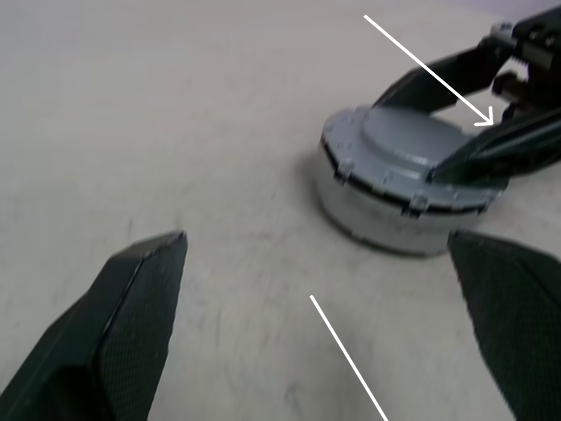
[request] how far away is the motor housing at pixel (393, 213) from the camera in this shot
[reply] 168 mm
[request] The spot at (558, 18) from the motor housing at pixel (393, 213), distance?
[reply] 118 mm
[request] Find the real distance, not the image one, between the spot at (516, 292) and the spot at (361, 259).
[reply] 115 mm
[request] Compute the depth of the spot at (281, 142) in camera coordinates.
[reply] 257 mm
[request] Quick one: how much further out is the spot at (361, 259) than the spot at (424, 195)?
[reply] 26 mm
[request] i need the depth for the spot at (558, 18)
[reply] 177 mm
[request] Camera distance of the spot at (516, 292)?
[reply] 75 mm
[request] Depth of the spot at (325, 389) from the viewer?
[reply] 140 mm
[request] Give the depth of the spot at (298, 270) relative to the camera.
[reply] 180 mm
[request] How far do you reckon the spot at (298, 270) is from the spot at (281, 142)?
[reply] 106 mm
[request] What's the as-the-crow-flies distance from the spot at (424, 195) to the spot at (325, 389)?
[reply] 86 mm
